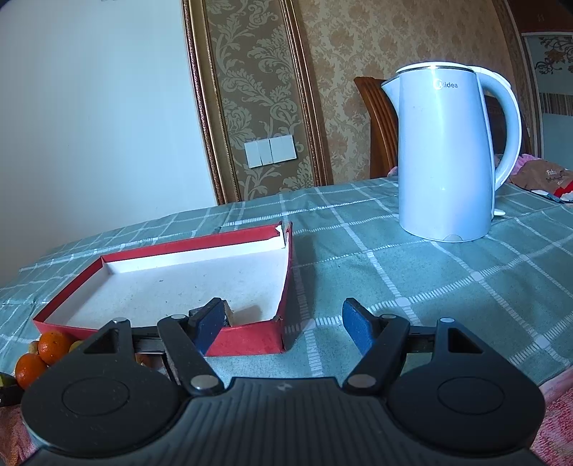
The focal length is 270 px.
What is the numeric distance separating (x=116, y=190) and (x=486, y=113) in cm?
106.0

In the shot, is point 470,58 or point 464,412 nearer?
point 464,412

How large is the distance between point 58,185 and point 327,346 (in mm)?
1094

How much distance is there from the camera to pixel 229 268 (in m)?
0.33

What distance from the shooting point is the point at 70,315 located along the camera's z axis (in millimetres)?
271

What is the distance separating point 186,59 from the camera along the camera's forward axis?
76.1 centimetres

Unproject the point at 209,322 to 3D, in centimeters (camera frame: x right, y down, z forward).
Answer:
(-3.2, 3.6, 10.8)

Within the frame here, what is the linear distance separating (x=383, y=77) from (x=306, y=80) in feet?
1.39

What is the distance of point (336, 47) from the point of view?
34.96 inches

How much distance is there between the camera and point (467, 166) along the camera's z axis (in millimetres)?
265

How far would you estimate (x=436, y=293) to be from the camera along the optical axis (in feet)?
0.72

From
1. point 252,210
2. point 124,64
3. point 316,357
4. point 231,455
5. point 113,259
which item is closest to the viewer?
point 231,455

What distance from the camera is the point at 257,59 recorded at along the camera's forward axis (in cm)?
77.5

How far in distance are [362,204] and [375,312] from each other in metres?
0.31

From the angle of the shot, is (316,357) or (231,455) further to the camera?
(316,357)

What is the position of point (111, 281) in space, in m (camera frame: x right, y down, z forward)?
(-0.271, 0.067, 0.355)

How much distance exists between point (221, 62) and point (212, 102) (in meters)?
0.15

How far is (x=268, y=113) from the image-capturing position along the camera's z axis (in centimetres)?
84.7

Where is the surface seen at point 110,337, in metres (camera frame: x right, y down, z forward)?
(-0.061, 0.035, 0.075)

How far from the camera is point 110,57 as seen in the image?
0.66 meters

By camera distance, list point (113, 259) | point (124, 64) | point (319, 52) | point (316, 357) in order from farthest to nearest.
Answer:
point (319, 52)
point (124, 64)
point (113, 259)
point (316, 357)

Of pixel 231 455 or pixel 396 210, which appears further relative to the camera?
pixel 396 210

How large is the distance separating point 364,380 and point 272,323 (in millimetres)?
129
